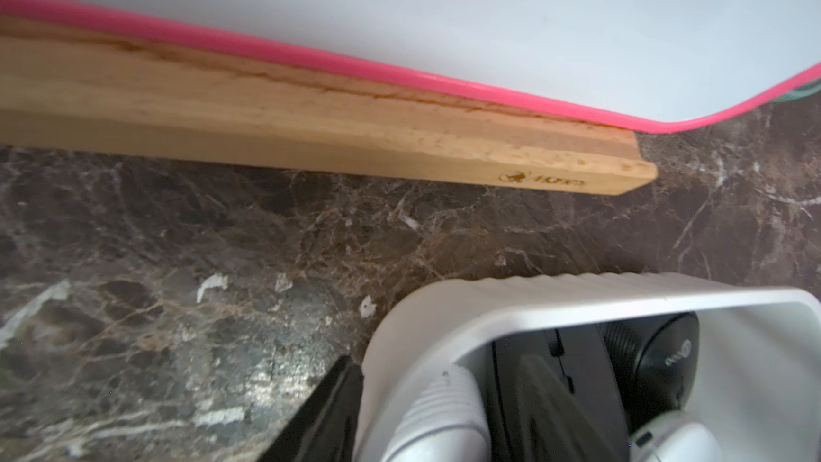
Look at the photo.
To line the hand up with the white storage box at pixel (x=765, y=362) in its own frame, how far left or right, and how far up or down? 181 millimeters to the right; 71 millimeters down
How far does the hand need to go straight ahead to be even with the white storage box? Around 55 millimeters
